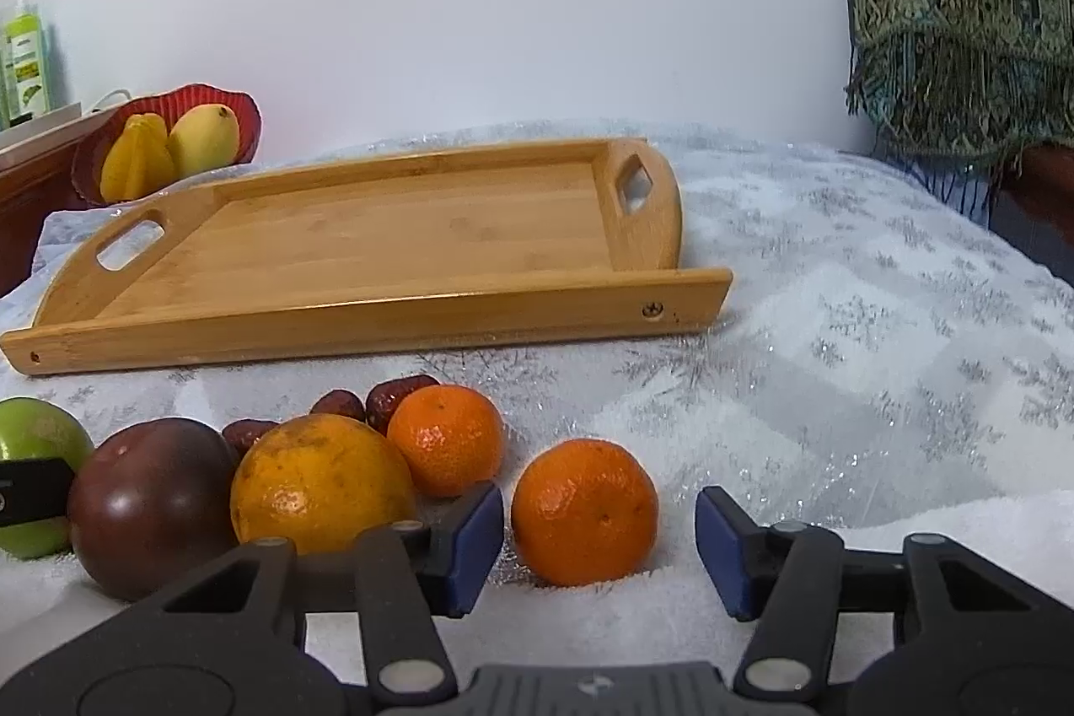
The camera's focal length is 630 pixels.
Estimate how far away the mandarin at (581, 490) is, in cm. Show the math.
True size: about 3.8 cm
Endpoints: (574, 438), (595, 584)
Apparent size = sqrt((595 - 574)^2 + (584 - 438)^2) = 148 px
Depth = focal length * true size / apparent size = 630 * 3.8 / 148 = 16.2 cm
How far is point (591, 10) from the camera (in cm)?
67.1
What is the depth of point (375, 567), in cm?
8.3
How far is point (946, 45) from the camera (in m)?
0.55
